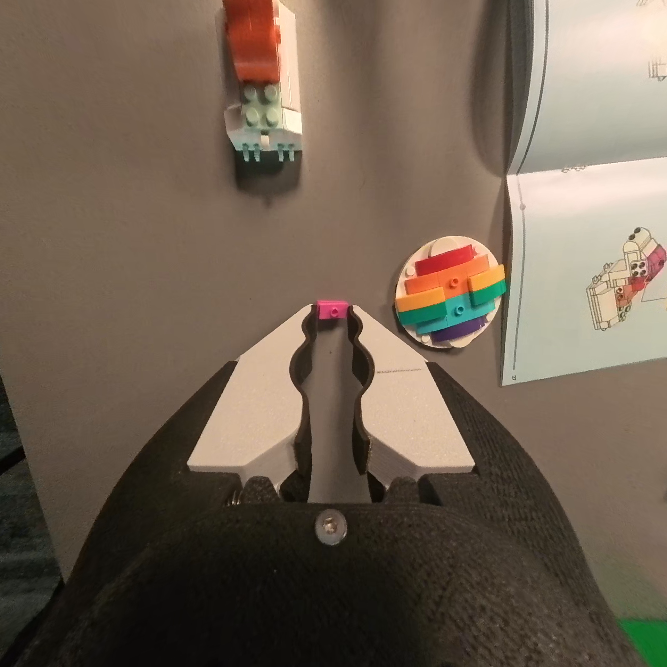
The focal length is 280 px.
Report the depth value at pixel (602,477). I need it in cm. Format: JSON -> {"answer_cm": 21.0}
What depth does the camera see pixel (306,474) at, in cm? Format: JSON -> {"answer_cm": 18.1}
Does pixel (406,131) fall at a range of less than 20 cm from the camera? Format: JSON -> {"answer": true}
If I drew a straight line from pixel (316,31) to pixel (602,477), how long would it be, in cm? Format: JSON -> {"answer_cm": 33.3}
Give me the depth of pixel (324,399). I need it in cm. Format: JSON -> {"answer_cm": 17.2}
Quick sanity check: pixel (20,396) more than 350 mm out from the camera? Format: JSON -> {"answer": false}
